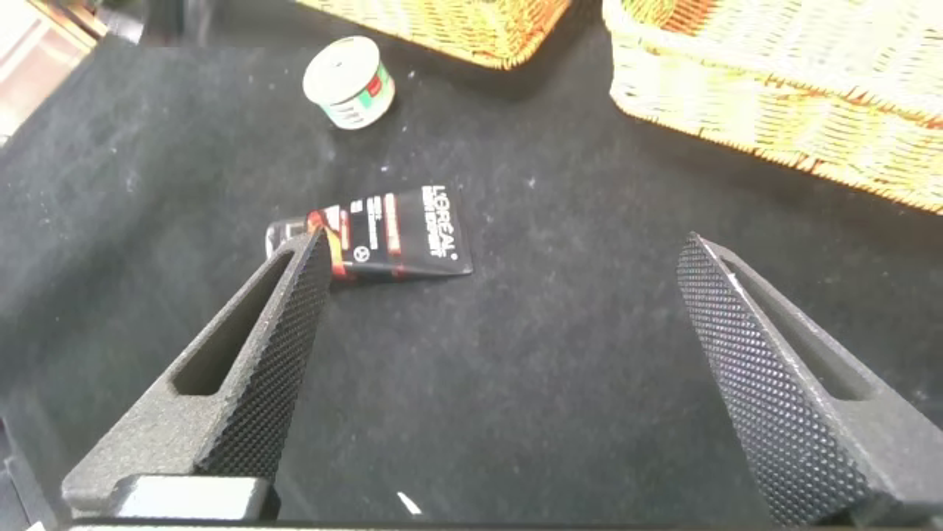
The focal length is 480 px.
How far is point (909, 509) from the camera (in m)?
0.064
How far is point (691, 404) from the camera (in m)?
0.241
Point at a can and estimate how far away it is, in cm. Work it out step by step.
Position in the image: (348, 81)
Edge pixels: (321, 50), (384, 113)
Size in the image = √((384 − 321)² + (113 − 50)²) = 89 px
Actual size ≈ 7.5 cm
Depth = focal length × actual size / size in the image = 480 × 7.5 / 89 = 40.4 cm
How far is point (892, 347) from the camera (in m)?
0.220
